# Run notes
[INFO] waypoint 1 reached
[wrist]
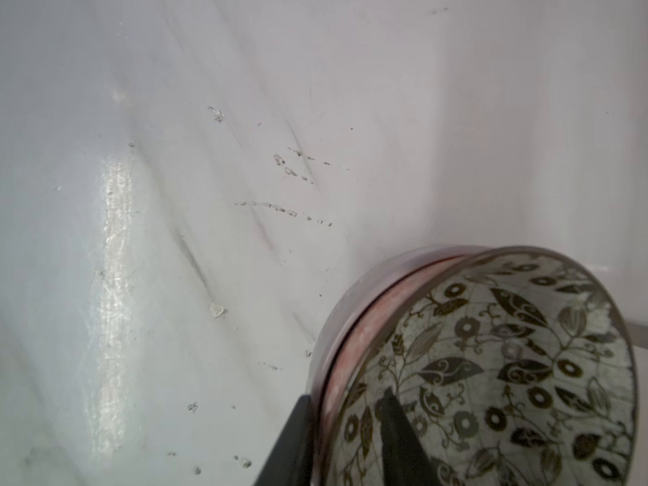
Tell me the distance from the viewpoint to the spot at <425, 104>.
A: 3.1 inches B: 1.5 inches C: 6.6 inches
C: 6.6 inches

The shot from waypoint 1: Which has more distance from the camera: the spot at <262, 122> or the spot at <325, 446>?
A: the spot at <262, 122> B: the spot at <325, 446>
A: the spot at <262, 122>

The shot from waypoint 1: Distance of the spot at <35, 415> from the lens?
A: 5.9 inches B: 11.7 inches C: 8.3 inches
A: 5.9 inches

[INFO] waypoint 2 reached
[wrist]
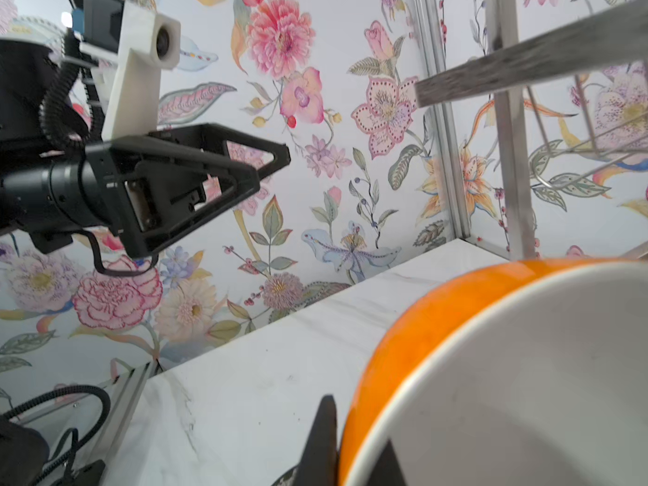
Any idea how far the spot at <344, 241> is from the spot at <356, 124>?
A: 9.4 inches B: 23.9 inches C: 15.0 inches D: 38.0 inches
A: 9.4 inches

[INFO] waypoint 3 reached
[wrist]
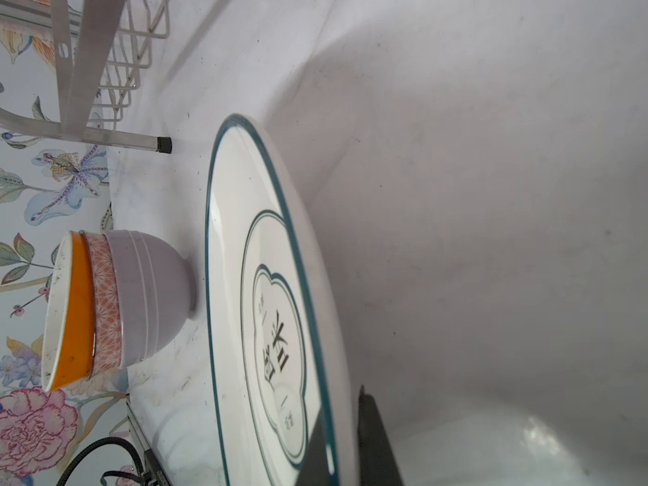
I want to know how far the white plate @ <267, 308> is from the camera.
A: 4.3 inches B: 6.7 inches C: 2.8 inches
B: 6.7 inches

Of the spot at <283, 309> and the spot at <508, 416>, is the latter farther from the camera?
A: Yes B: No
B: No

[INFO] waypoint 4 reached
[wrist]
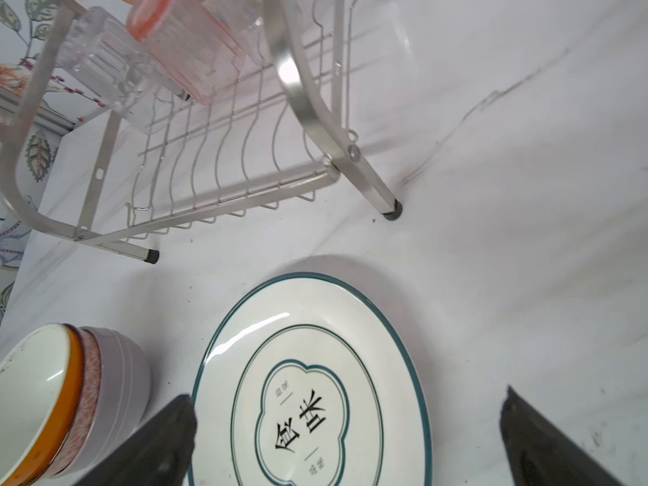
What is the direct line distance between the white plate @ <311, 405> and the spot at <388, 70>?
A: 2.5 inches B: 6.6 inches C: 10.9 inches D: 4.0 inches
C: 10.9 inches

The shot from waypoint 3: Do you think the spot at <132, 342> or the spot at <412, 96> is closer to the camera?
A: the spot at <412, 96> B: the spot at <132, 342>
A: the spot at <412, 96>

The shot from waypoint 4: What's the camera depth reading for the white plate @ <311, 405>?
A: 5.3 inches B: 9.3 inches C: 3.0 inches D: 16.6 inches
B: 9.3 inches

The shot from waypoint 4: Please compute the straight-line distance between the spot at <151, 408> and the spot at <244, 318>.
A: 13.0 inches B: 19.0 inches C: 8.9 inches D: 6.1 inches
D: 6.1 inches

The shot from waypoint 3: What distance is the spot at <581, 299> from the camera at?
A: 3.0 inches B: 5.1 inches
A: 3.0 inches

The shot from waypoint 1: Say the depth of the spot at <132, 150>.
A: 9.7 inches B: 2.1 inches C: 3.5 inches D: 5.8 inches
D: 5.8 inches

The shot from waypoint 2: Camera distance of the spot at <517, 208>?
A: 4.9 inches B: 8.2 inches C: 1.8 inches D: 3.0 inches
B: 8.2 inches

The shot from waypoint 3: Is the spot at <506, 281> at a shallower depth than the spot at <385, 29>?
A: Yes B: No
A: Yes

